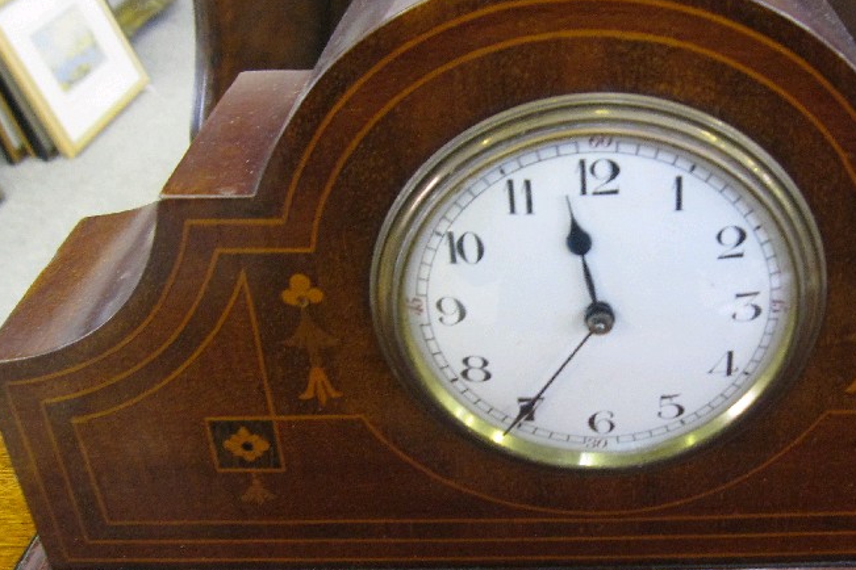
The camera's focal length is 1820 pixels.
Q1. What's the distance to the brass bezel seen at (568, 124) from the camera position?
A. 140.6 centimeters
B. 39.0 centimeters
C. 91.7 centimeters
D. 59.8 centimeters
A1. B

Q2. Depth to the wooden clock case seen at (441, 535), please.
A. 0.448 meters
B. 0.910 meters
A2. A

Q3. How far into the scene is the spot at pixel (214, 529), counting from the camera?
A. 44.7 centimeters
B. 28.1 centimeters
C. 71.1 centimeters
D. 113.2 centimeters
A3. A

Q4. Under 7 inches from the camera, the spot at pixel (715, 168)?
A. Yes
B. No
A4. B

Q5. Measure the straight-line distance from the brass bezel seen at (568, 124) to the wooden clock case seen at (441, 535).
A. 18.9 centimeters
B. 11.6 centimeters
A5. B

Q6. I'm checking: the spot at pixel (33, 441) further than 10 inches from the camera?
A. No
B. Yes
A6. B

